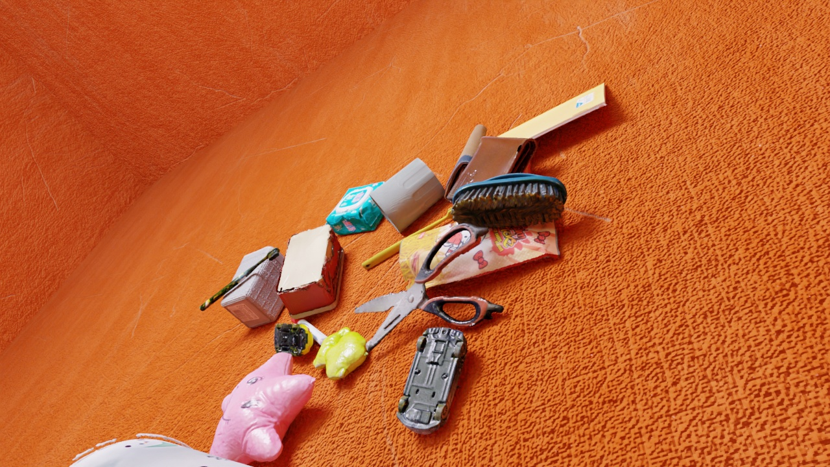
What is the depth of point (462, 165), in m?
0.961
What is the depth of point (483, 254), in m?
0.744
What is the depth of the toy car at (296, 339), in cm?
90.8
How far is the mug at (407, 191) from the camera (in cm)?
101.4
